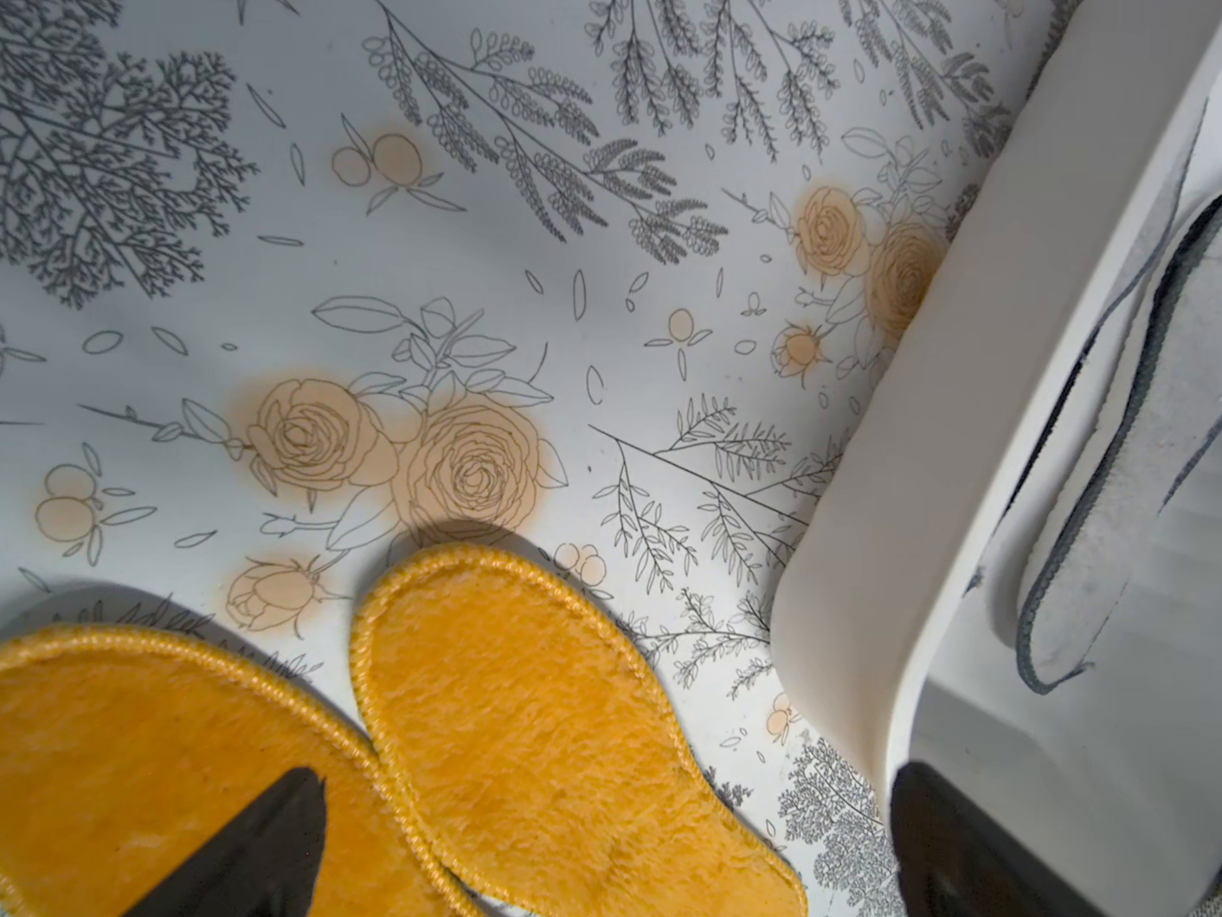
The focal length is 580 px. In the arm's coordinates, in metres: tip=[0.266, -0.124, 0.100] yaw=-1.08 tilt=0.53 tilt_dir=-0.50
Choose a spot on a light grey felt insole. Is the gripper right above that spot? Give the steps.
Light grey felt insole: at (1199, 335)
Spot straight below the gripper: (480, 607)
Error right in the picture ≈ 0.327 m
Error up in the picture ≈ 0.068 m
Picture right, in the arm's axes = (cos(yaw), sin(yaw)) = (cos(-1.08), sin(-1.08)) = (0.471, -0.882)
Picture up, in the arm's axes = (-sin(yaw), cos(yaw)) = (0.882, 0.471)
Move = error right * picture right + error up * picture up = 0.327 * (0.471, -0.882) + 0.068 * (0.882, 0.471) = (0.214, -0.256) m
Target = tip + move = (0.266, -0.124) + (0.214, -0.256) = (0.480, -0.380) m
Distance to move = sqrt(0.214^2 + (-0.256)^2) = 0.334 m
Lined up (within 0.02 m)? 0.334 >= 0.02, so no
